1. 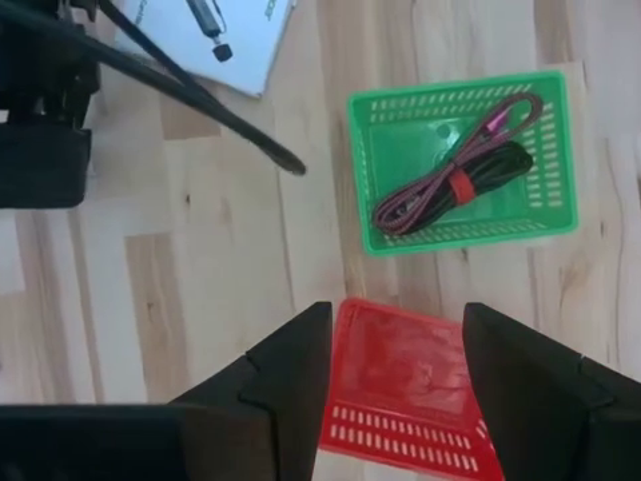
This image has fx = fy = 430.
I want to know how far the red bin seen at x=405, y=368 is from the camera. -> about 14.3 inches
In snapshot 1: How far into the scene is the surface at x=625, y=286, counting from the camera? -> about 13.6 inches
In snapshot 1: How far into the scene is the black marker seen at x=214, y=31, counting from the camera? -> about 13.4 inches
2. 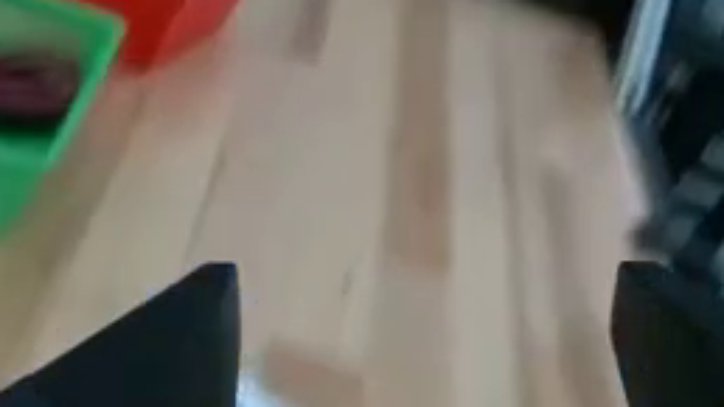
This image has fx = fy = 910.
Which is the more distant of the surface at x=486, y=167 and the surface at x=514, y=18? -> the surface at x=514, y=18
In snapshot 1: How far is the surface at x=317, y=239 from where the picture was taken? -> about 14.2 inches
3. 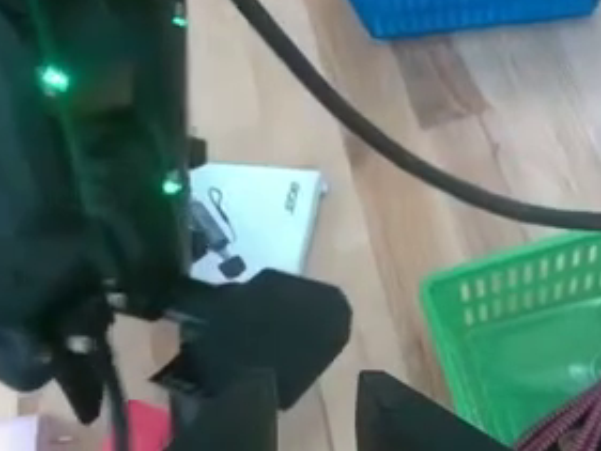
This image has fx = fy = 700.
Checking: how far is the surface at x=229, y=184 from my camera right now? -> about 15.8 inches
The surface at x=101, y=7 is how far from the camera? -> about 8.3 inches
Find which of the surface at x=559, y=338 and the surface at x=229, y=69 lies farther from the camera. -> the surface at x=229, y=69
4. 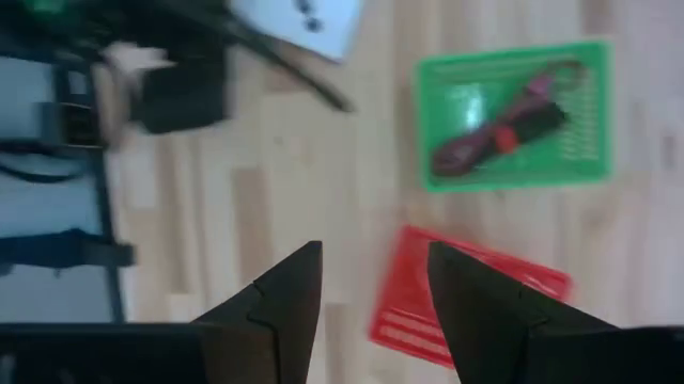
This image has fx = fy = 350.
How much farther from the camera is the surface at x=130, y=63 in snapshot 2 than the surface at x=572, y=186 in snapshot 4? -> 6.1 inches
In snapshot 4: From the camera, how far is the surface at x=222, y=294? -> about 15.3 inches
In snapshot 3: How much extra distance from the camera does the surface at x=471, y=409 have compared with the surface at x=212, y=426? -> about 8.0 inches
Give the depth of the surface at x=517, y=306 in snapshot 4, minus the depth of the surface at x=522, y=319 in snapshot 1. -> -11.4 inches
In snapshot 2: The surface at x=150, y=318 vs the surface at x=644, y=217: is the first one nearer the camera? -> yes
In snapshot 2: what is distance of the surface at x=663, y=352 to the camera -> about 3.7 inches
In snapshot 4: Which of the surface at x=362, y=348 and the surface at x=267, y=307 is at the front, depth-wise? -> the surface at x=267, y=307
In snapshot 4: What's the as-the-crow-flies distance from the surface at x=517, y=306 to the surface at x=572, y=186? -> about 13.2 inches
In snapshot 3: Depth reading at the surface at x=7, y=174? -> about 7.4 inches
